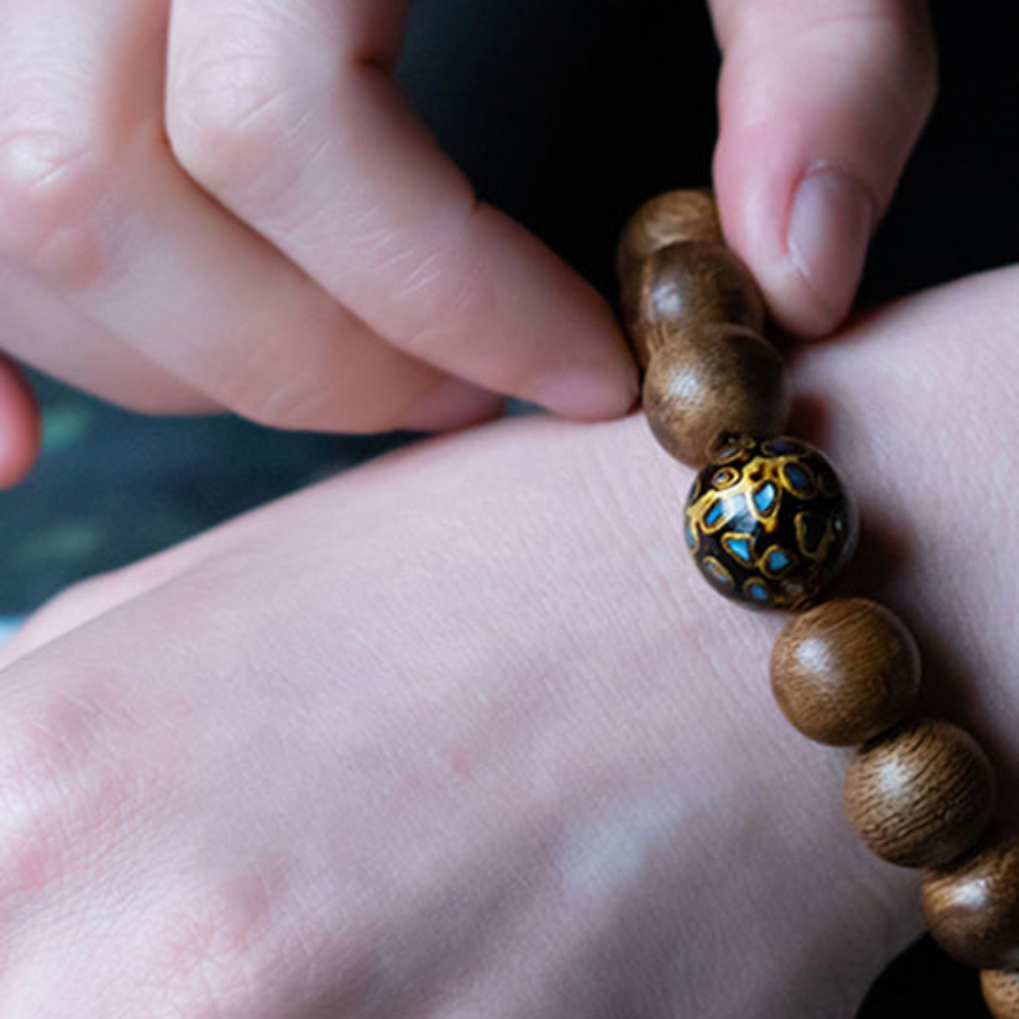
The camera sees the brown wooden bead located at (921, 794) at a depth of 21.8 centimeters.
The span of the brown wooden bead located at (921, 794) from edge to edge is 1.4 centimeters.
